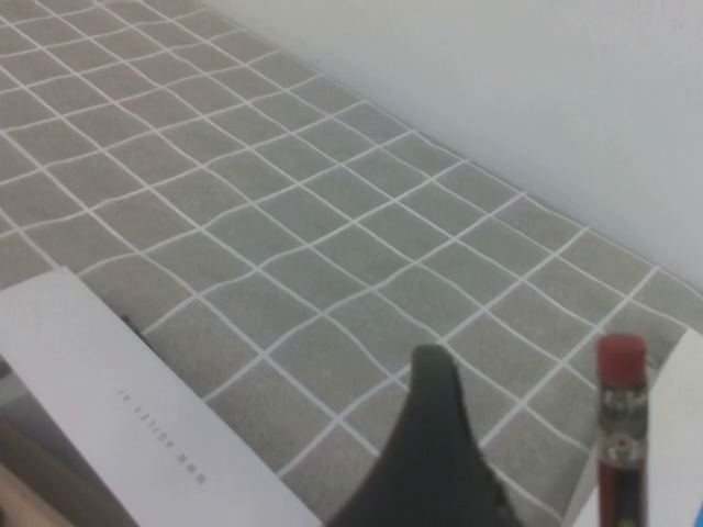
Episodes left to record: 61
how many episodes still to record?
61 episodes

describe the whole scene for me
A grey cloth with a white grid pattern covers a surface in front of a plain white background. Several items sit partly in view along the bottom and sides, including a white flat piece with small printed text and a slim item with a red end. A dark, blurry shape pokes up at the bottom of the frame.

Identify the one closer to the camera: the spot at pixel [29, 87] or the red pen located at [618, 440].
the red pen located at [618, 440]

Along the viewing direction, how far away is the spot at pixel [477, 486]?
7.1 cm

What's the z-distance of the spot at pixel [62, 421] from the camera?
23.5 cm

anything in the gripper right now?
Nothing visibly held

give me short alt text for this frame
Close-up of a grey and white checked cloth with a few partly visible items around its edges.

